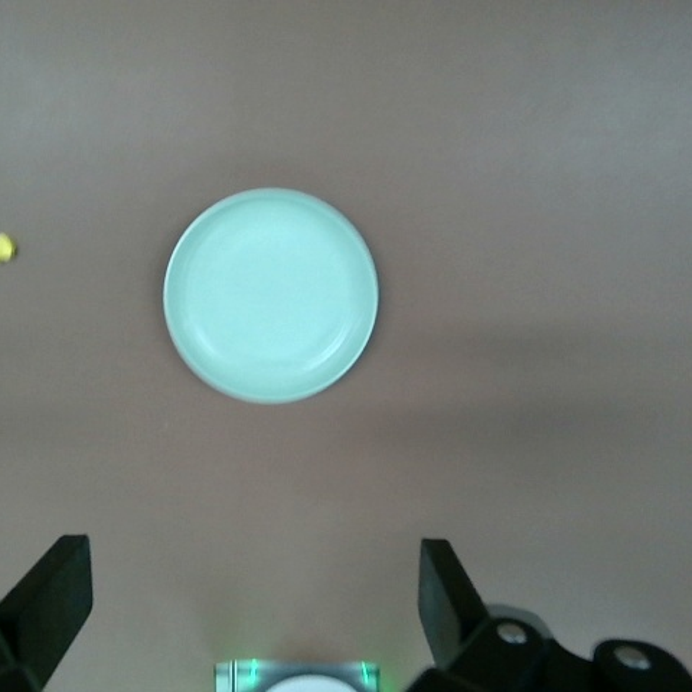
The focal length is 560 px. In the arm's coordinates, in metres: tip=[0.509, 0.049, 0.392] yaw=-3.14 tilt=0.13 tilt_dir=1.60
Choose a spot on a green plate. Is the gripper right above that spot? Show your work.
Green plate: at (273, 294)
Spot straight below the gripper: (280, 312)
Gap right in the picture ≈ -0.007 m
Gap up in the picture ≈ 0.017 m
Picture right, in the arm's axes = (cos(yaw), sin(yaw)) = (cos(-3.14), sin(-3.14)) = (-1.000, -0.002)
Picture up, in the arm's axes = (-sin(yaw), cos(yaw)) = (0.002, -1.000)
Move = gap right × picture right + gap up × picture up = -0.007 × (-1.000, -0.002) + 0.017 × (0.002, -1.000) = (0.007, -0.017) m
Goal = tip + move = (0.509, 0.049) + (0.007, -0.017) = (0.516, 0.032) m
Distance to move = √(0.007² + (-0.017)²) = 0.018 m
Lined up (within 0.02 m)? 0.018 < 0.02, so yes
